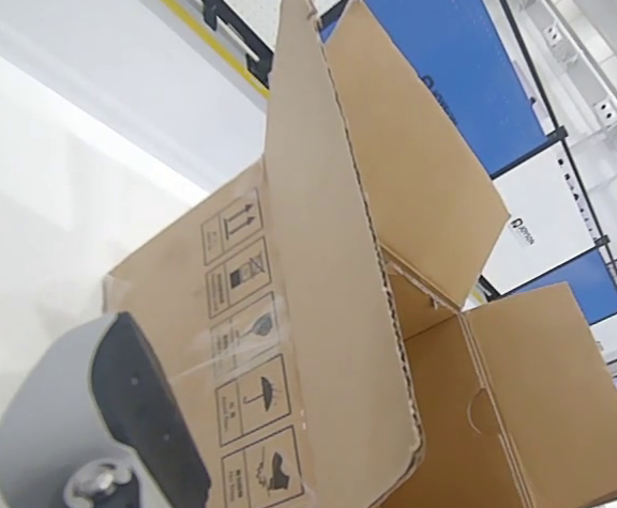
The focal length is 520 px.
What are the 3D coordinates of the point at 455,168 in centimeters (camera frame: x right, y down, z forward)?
(13.0, -7.7, 45.4)

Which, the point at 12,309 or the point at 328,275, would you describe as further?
the point at 12,309

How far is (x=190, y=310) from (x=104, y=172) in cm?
20.3

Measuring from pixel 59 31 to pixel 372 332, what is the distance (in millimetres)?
1756

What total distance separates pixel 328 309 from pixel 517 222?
3.832 metres

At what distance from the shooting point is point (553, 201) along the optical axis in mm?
3550

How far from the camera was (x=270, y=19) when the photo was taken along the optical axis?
2.502 meters

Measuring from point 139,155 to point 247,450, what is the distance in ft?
1.146

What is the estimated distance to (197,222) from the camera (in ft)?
1.165

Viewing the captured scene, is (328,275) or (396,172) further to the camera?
(396,172)

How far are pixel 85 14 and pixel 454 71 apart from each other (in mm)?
1733

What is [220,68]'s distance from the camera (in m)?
2.377

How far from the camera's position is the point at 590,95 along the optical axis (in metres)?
6.513

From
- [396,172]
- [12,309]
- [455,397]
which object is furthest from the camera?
[455,397]

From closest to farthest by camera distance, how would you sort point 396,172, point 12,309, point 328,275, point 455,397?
point 328,275, point 12,309, point 396,172, point 455,397

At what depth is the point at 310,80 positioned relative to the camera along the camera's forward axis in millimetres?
226

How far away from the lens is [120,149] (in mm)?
503

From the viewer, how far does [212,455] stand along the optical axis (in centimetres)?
26.3

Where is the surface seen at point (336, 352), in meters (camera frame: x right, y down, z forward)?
(0.011, 0.037, 0.194)

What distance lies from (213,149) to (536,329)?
1.659 metres

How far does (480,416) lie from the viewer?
19.04 inches

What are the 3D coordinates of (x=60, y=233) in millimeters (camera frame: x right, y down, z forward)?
(-175, -13, 399)
